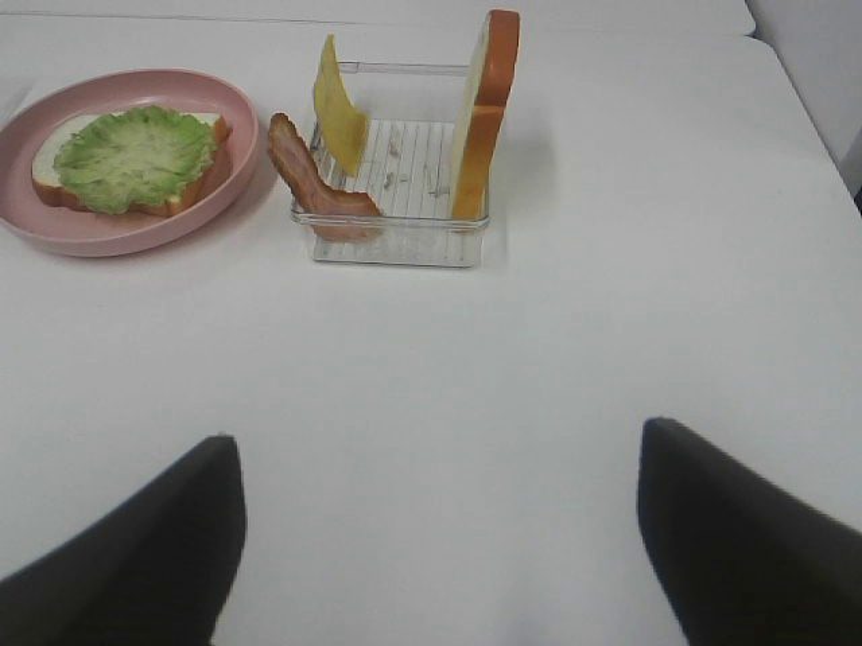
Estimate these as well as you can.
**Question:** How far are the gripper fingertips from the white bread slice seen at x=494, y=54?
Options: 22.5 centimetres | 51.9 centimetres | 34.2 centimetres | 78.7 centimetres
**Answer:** 34.2 centimetres

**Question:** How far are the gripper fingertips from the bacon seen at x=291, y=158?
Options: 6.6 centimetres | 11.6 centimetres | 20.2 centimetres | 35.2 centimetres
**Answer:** 35.2 centimetres

